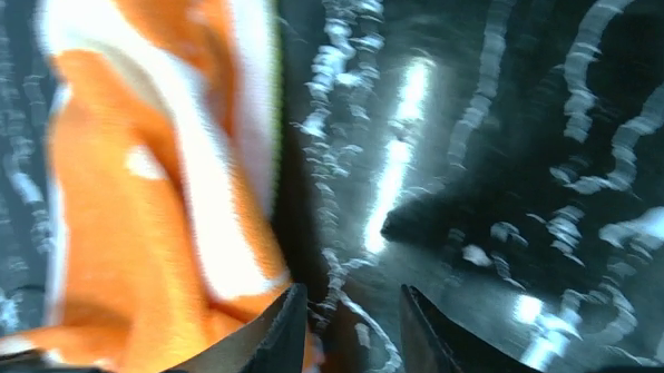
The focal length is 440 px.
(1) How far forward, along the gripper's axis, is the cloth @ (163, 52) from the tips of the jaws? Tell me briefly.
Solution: Close to 6.9 cm.
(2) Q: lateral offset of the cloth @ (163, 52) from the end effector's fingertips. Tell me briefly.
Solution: Around 6.7 cm to the left.
